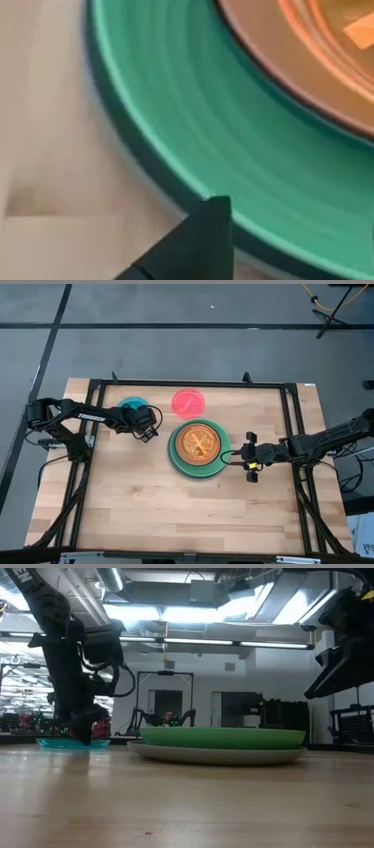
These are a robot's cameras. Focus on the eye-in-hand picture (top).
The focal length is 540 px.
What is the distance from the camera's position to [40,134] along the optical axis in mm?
222

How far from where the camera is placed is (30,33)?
24.7cm

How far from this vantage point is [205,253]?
0.079m

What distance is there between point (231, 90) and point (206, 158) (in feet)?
0.120

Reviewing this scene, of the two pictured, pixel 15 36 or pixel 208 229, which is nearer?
pixel 208 229

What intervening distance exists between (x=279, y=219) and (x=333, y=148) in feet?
0.159

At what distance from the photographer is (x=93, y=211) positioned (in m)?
0.205

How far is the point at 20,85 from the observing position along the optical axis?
234 mm

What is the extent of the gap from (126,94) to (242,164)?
4.7cm

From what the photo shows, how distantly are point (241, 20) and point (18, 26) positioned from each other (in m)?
0.107

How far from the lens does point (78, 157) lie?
0.711ft

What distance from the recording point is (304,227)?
0.169 m

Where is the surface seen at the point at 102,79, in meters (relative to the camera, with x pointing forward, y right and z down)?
(0.195, -0.029, -0.021)

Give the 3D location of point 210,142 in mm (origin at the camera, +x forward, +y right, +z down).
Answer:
(195, 9, 1)

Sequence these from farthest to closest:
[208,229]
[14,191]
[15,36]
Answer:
[15,36] → [14,191] → [208,229]

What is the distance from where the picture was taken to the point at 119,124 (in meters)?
0.193

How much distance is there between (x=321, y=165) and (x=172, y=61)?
0.070 metres

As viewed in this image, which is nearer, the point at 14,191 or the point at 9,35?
the point at 14,191

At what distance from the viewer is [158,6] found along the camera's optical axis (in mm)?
219

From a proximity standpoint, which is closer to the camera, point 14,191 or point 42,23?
point 14,191

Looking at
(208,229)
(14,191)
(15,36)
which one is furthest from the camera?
(15,36)

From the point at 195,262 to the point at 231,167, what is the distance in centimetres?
11.3

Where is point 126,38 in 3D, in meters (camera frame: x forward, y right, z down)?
(0.204, -0.022, -0.038)
